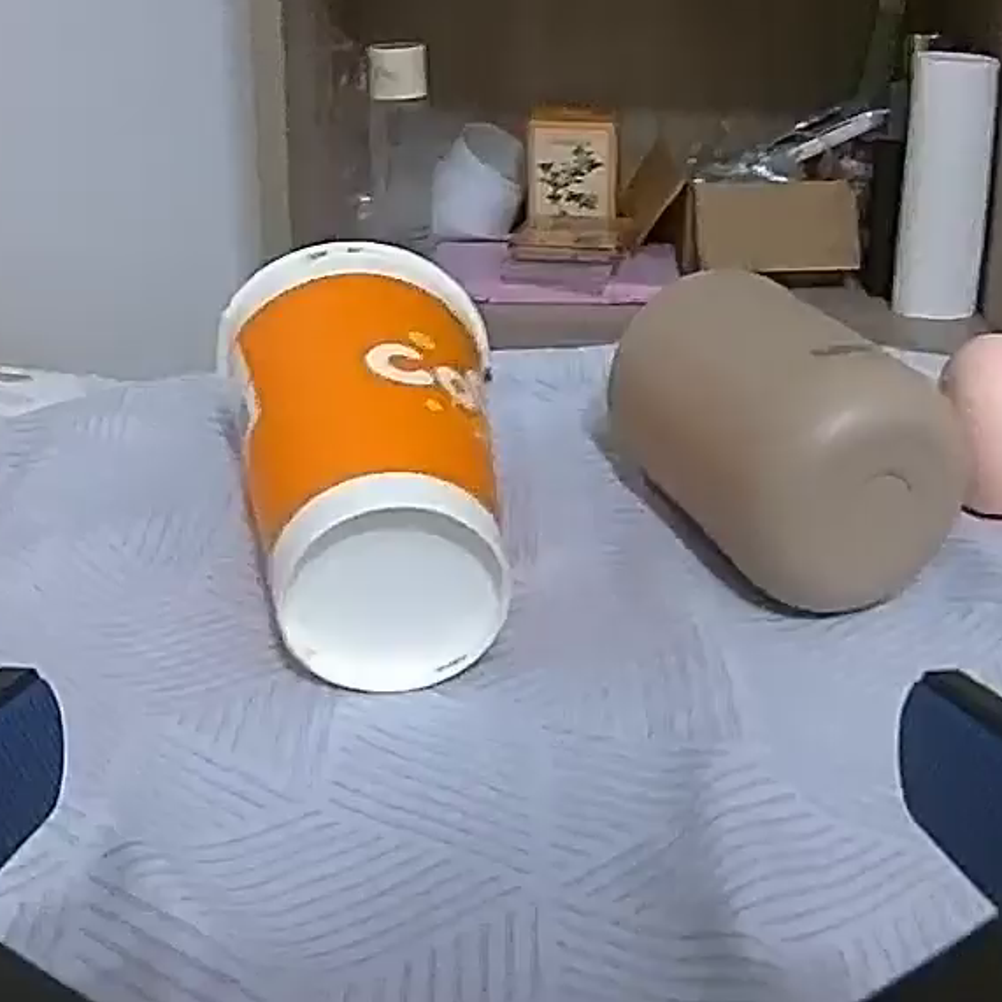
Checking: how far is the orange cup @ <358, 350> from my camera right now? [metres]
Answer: 0.367
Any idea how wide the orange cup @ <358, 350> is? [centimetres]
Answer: 6.6
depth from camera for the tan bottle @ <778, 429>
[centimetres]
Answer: 34.3
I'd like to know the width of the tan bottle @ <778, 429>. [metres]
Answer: 0.070
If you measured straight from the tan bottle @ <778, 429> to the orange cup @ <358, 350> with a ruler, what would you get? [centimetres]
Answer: 11.8
